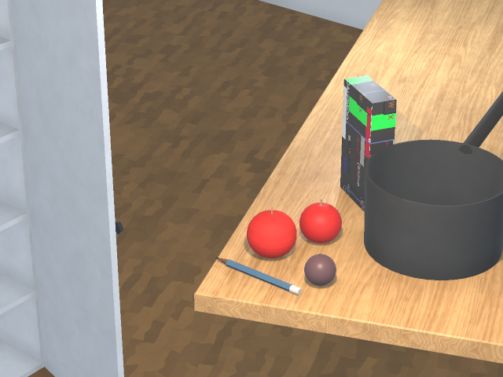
Operator: Looking at the ball at (320, 269), how wide is it? Reply in plain English.
Robot: roughly 4 cm
Operator: How far away does the pot at (436, 228) sit from the point where this was shot? Reply in plain English.
Robot: 170 cm.
